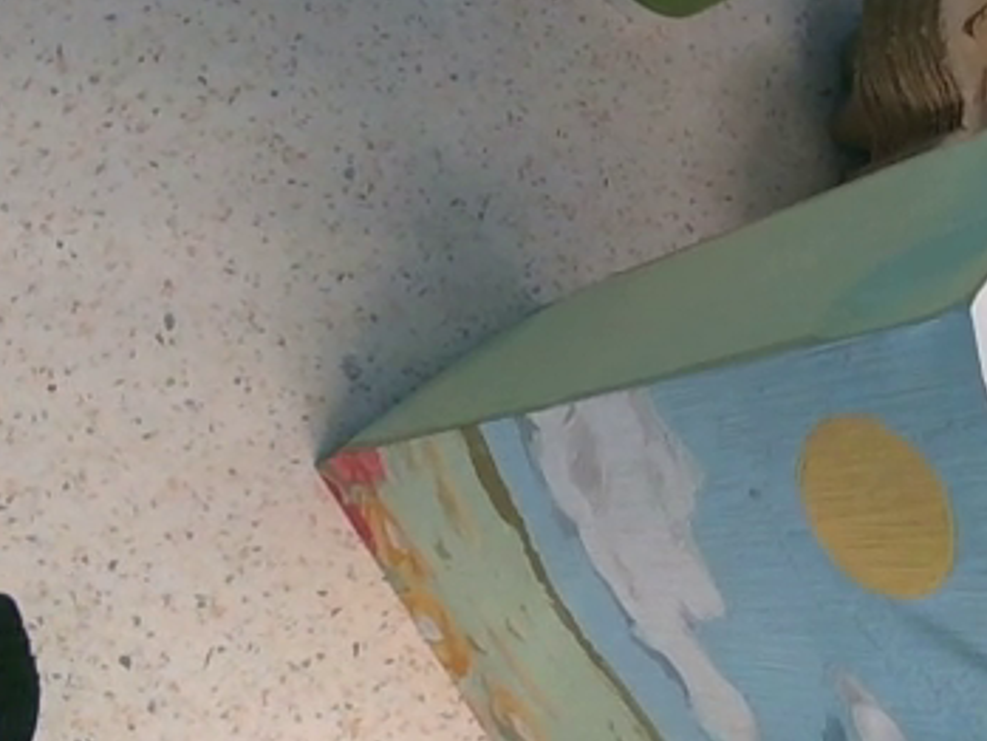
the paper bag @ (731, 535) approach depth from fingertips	9.0cm
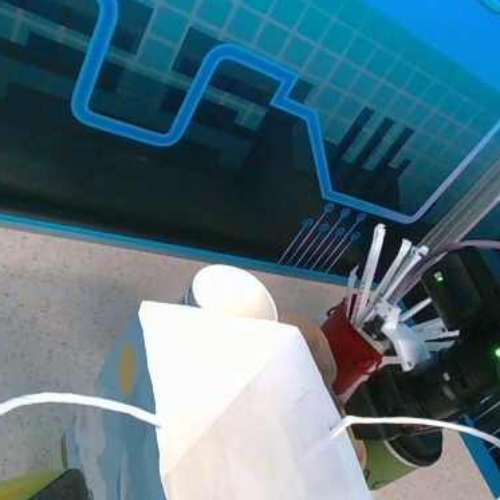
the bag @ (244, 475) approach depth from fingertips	21.3cm
